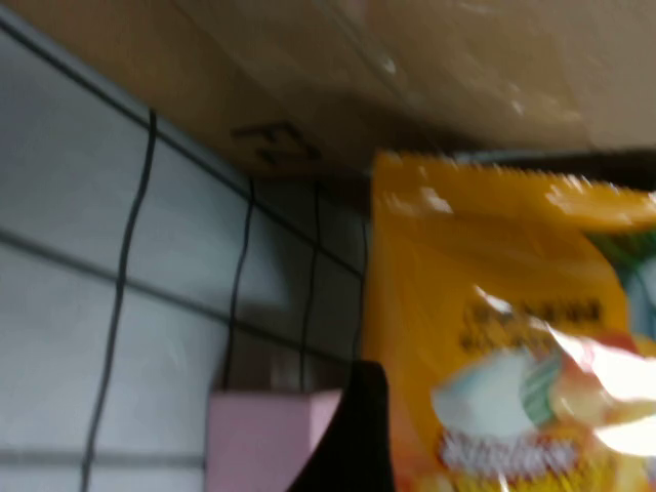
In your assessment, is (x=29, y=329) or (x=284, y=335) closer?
(x=29, y=329)

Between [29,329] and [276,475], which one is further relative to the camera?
[276,475]

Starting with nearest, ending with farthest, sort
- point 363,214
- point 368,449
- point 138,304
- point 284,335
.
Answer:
point 368,449 → point 138,304 → point 284,335 → point 363,214

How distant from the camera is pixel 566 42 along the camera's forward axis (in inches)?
4.60

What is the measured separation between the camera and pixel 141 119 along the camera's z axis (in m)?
0.162

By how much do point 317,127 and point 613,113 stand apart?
0.231ft

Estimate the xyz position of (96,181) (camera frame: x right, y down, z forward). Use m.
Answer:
(-0.054, -0.017, 0.148)

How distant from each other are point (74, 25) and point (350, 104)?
2.45 inches

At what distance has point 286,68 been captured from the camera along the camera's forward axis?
0.445 feet

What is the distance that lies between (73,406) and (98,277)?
0.097ft

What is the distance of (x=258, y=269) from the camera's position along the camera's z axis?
20.7cm

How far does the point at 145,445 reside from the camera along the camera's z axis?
6.15 inches

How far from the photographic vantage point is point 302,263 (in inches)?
9.24

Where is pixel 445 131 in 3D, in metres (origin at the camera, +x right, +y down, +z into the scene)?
(0.031, -0.031, 0.158)

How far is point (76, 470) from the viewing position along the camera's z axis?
137 mm

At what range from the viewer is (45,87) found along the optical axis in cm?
13.7

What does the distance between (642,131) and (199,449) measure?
0.465ft

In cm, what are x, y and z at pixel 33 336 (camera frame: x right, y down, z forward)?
(-6.0, 1.7, 13.0)

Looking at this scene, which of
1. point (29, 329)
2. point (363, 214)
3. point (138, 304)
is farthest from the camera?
point (363, 214)

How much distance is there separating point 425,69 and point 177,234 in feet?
0.267

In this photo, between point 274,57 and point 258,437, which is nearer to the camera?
point 274,57

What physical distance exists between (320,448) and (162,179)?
10.6 centimetres

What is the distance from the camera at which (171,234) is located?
6.66 inches
